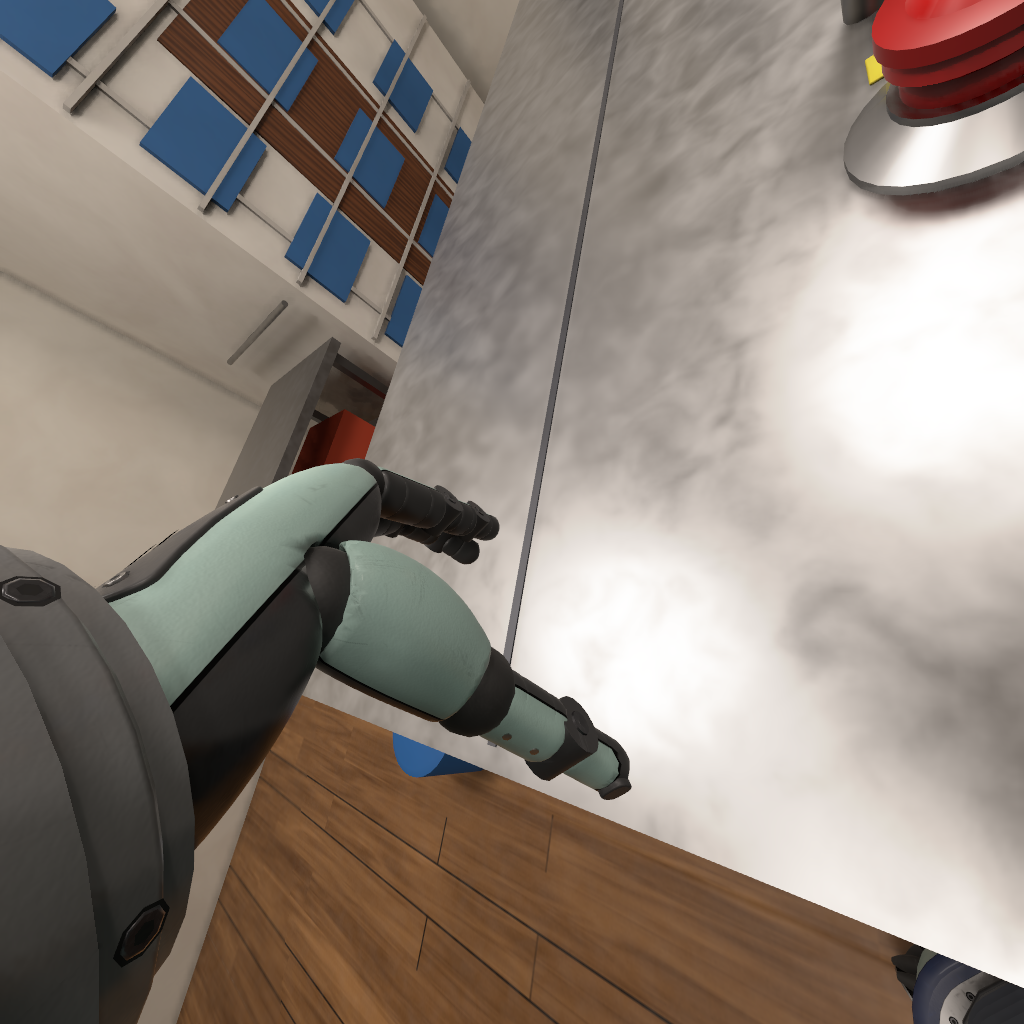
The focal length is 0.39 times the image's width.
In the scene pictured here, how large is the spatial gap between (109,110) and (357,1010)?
279.6 centimetres

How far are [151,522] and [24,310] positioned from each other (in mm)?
992

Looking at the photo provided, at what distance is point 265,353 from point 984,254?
231.0 centimetres

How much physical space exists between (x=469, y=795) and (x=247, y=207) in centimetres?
210.4

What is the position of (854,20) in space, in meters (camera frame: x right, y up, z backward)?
(0.347, 0.498, -0.439)

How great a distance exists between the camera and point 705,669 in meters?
0.304

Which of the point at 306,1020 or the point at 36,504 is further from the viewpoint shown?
the point at 36,504

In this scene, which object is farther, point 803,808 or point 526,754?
point 803,808

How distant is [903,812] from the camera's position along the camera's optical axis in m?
0.219

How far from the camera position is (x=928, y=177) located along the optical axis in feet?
1.059

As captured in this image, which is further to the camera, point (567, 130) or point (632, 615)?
point (567, 130)

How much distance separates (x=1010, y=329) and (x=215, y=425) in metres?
2.799

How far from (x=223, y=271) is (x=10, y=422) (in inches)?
44.69

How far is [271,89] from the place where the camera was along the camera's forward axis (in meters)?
1.582

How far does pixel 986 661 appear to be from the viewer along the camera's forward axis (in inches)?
8.68

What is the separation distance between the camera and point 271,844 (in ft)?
6.513

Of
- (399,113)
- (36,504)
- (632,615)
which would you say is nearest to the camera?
(632,615)

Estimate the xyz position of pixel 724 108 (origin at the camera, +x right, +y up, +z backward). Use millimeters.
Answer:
(258, 489, -525)

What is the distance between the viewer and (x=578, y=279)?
0.590m

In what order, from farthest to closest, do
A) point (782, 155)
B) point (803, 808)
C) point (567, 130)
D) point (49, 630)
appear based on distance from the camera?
1. point (567, 130)
2. point (782, 155)
3. point (803, 808)
4. point (49, 630)

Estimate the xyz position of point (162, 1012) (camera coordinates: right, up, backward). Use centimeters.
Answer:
(-154.2, -220.8, -191.1)

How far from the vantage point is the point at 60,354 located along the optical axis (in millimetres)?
1896

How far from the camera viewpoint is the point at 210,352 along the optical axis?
6.788 ft
